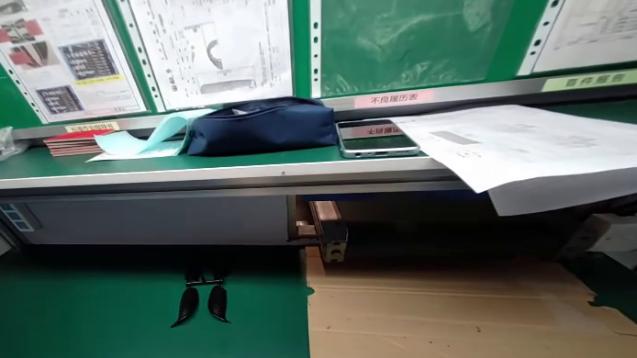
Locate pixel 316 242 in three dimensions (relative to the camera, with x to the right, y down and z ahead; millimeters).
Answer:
(-4, 220, 757)

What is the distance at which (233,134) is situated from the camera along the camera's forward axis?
13.91 inches

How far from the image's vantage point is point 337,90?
488 millimetres

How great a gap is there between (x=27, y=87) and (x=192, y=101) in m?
0.299

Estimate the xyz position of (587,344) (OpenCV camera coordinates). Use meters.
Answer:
(0.406, 0.348, 0.537)

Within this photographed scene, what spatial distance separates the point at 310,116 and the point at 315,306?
1.484ft

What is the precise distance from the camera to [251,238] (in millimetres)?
733

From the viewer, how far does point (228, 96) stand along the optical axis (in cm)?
47.2

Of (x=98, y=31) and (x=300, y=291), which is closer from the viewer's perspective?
(x=98, y=31)

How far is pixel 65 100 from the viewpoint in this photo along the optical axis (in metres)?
0.445

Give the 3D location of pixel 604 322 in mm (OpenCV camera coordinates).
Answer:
(464, 326, 594)

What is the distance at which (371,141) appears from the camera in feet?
1.796

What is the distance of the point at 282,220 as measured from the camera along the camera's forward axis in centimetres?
72.8

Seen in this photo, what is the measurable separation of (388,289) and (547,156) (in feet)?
1.370

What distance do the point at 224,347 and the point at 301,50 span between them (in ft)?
2.108

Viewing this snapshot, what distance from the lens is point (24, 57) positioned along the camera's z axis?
1.297ft

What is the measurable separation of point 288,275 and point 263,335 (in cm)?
18.6

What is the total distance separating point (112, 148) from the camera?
0.423 meters

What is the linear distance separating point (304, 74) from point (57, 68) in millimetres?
398
